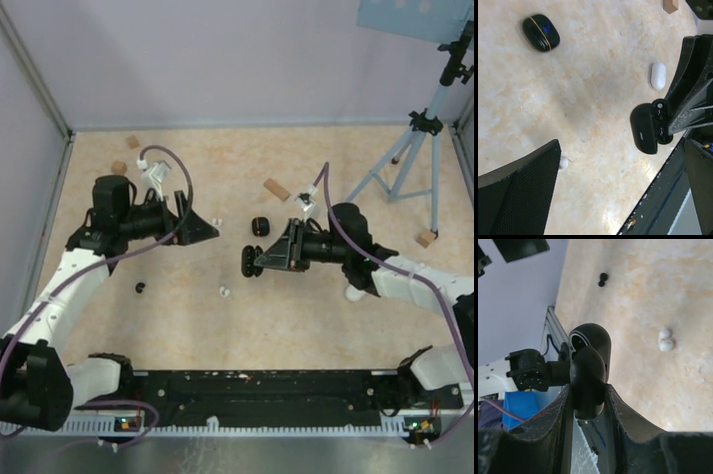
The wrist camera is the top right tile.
Which side of the fingers is the closed black case located at (540,32) on, and how far over?
=> Left 117 mm.
Is the closed black case located at (540,32) still farther away than 440 mm along the line the tool tip is pointing? (Y/N)
=> N.
